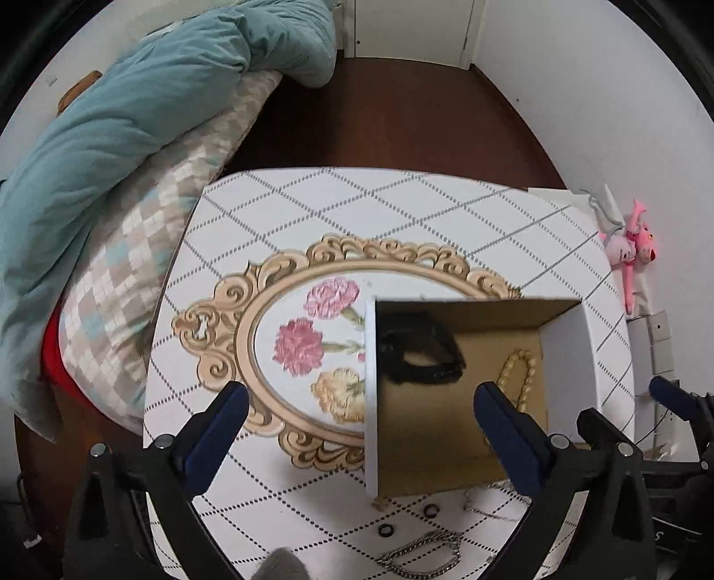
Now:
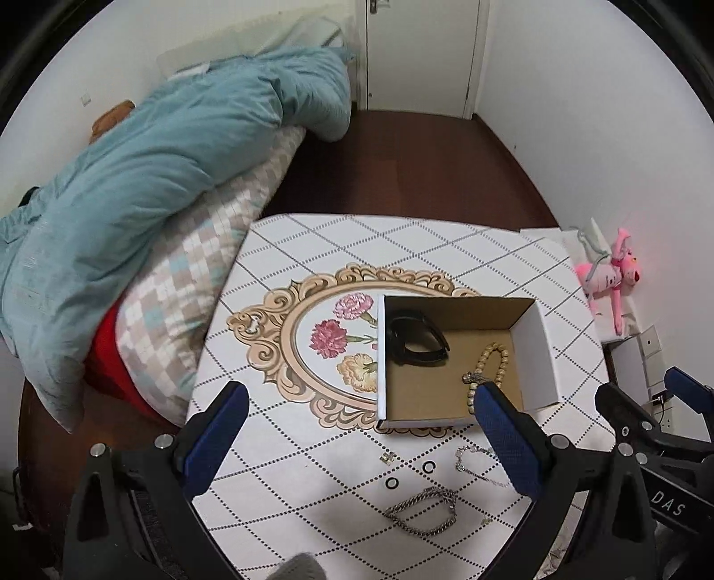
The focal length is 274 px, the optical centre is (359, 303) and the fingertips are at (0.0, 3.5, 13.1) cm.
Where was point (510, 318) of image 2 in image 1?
[542, 316]
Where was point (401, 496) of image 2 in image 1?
[397, 542]
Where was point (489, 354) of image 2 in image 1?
[513, 365]
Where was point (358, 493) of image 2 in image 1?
[346, 541]
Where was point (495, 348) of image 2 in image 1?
[520, 357]
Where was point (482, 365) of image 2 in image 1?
[505, 381]
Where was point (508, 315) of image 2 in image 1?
[539, 314]
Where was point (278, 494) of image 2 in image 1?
[253, 538]
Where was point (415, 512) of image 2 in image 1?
[413, 557]
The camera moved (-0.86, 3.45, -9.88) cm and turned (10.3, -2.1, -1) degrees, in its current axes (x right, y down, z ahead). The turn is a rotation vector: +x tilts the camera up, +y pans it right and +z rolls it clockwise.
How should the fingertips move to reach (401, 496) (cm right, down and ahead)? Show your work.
Match in image 1: (397, 542)
Lens distortion: too large to triangulate
Estimated depth ≈ 22.1 cm
Right of the camera ≈ 4.2 cm
Down from the camera ≈ 19.2 cm
Offset = (right, down, depth) - fingertips = (4.2, 19.2, 22.1) - (0.0, 3.5, 13.1) = (4.2, 15.7, 9.0) cm
Would closing now pinch that exact spot? no
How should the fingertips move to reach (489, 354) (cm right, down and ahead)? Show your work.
Match in image 1: (513, 365)
Lens distortion: large, but it has little effect on this depth
Corrected for the turn = (513, 365) rotated by (-10.3, 2.1, 1) degrees = (535, 425)
Shift in y = 425 - 354 = 71 px
Pixels from centre = 425 - 303 = 122 px
Depth = (focal length · move down - pixels from centre · move ahead) / shift = (274 · 3.45 - 122 · (-9.88)) / 71 = (945.3 - (-1205.36)) / 71 = 2150.66 / 71 = 30.3 cm
Right of the camera ≈ 15.7 cm
Down from the camera ≈ 6.3 cm
Offset = (right, down, depth) - fingertips = (15.7, 6.3, 30.3) - (0.0, 3.5, 13.1) = (15.7, 2.8, 17.2) cm
Would closing now pinch that exact spot? no
